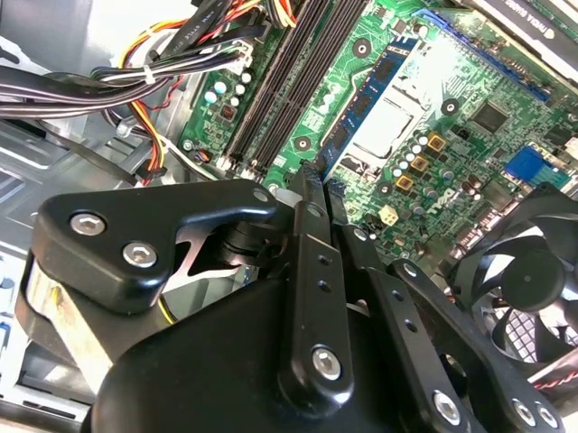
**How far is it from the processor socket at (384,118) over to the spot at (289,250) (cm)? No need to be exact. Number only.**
18

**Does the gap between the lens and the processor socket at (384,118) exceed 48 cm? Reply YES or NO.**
NO

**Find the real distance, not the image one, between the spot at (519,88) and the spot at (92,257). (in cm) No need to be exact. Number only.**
27

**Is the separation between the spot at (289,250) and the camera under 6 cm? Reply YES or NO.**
NO

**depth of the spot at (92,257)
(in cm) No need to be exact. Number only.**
7

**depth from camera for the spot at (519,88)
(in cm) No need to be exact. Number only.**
24

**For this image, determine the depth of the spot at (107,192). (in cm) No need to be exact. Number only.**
8

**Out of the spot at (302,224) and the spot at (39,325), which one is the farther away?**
spot at (302,224)

